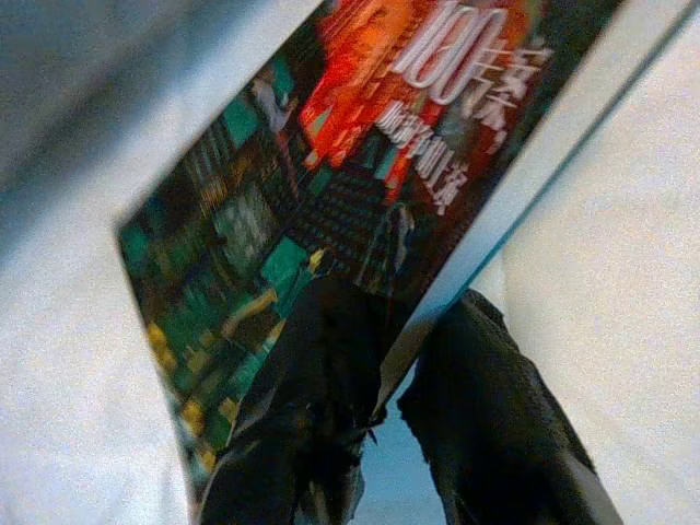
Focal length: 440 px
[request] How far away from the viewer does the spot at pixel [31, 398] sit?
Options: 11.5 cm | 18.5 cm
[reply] 18.5 cm
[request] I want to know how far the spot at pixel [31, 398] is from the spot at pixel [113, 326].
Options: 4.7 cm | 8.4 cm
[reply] 4.7 cm
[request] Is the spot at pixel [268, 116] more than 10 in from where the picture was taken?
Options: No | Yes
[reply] No
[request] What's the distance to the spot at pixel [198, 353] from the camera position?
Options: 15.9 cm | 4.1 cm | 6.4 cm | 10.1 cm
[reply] 15.9 cm
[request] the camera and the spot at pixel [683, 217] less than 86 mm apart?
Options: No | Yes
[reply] No
